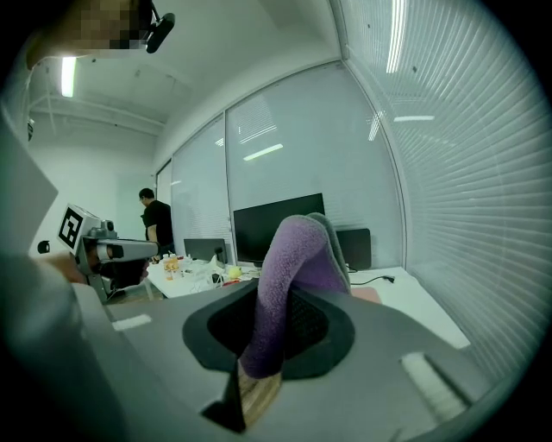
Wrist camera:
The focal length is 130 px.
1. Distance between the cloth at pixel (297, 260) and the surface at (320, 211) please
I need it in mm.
Roughly 618 mm
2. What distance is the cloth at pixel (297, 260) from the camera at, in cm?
Roughly 9.0 cm
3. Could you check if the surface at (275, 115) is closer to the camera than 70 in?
Yes
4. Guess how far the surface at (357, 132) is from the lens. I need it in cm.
Roughly 69.4 cm
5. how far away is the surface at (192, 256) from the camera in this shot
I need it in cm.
Roughly 150.7 cm
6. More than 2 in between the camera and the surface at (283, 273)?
Yes
